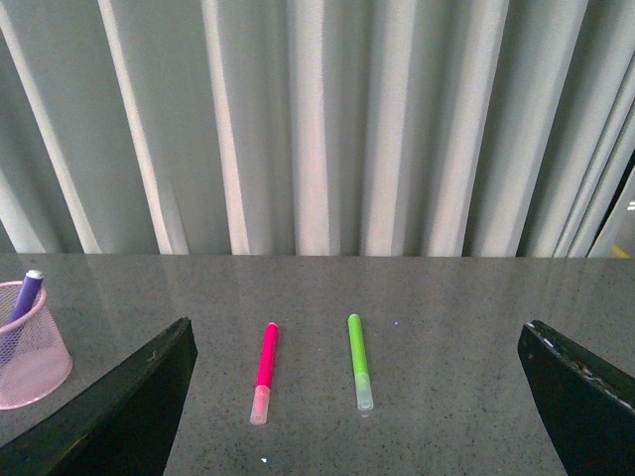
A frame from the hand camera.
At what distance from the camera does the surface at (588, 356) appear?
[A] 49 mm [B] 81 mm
B
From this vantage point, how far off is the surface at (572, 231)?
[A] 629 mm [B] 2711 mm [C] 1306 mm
A
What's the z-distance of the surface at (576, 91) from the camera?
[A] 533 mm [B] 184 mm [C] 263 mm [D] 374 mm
A
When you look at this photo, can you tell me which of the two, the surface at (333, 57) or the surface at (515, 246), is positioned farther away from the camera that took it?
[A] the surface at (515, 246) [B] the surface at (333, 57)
A
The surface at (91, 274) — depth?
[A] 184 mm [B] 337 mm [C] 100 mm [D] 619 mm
D
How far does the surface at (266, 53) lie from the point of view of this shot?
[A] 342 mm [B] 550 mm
B
